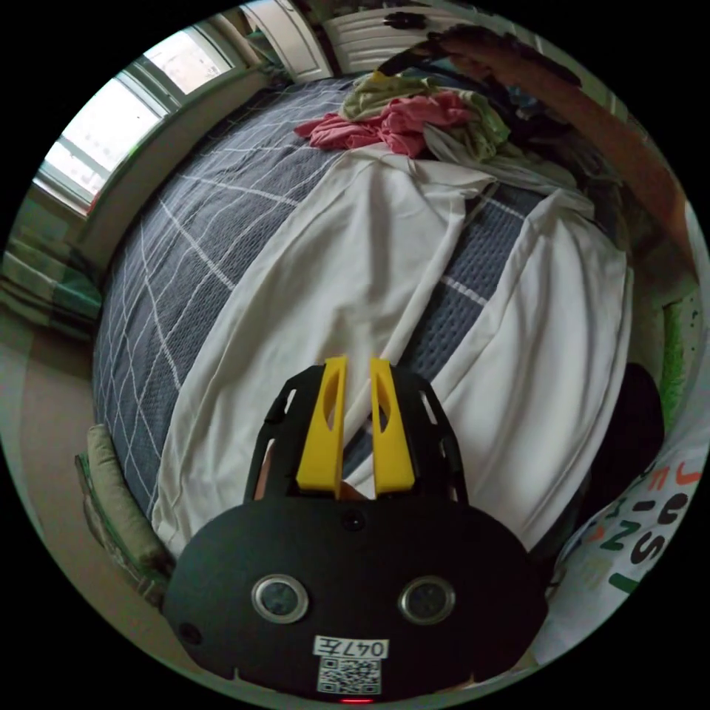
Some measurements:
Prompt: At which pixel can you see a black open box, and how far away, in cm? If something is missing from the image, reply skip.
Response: skip

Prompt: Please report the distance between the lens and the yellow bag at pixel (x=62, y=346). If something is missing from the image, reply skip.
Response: skip

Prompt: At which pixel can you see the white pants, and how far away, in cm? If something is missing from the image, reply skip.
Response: (x=333, y=296), 25.0 centimeters

